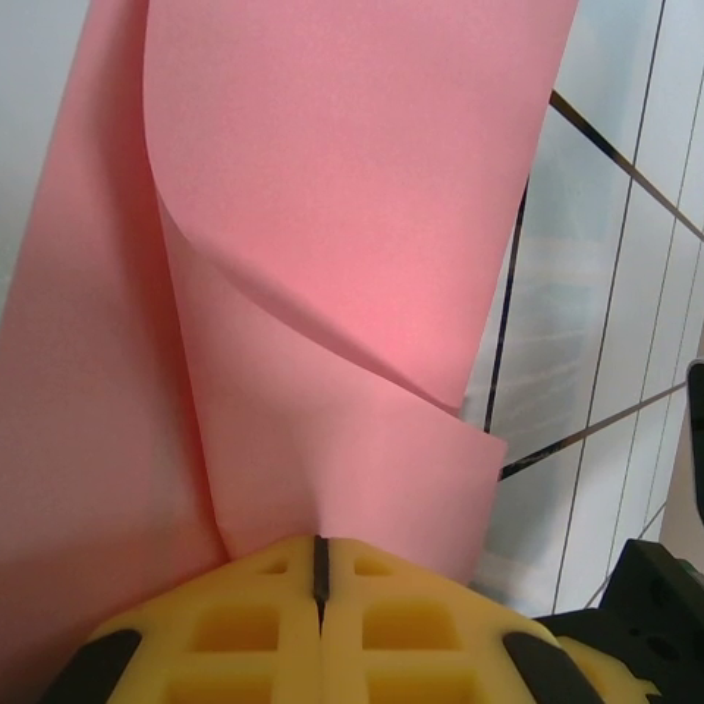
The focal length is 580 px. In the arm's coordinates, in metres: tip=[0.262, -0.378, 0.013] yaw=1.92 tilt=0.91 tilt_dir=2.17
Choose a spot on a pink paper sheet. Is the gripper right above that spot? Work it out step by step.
Pink paper sheet: at (342, 145)
Spot straight below the gripper: (297, 555)
Gap right in the picture ≈ 0.011 m
Gap up in the picture ≈ 0.065 m
Picture right, in the arm's axes = (cos(yaw), sin(yaw)) = (cos(1.92), sin(1.92)) = (-0.342, 0.940)
Picture up, in the arm's axes = (-sin(yaw), cos(yaw)) = (-0.940, -0.342)
Move = gap right × picture right + gap up × picture up = 0.011 × (-0.342, 0.940) + 0.065 × (-0.940, -0.342) = (-0.065, -0.012) m
Target = tip + move = (0.262, -0.378) + (-0.065, -0.012) = (0.197, -0.390) m
Length of the move = √((-0.065)² + (-0.012)²) = 0.066 m
Lined up (within 0.02 m)? 0.066 ≥ 0.02, so no
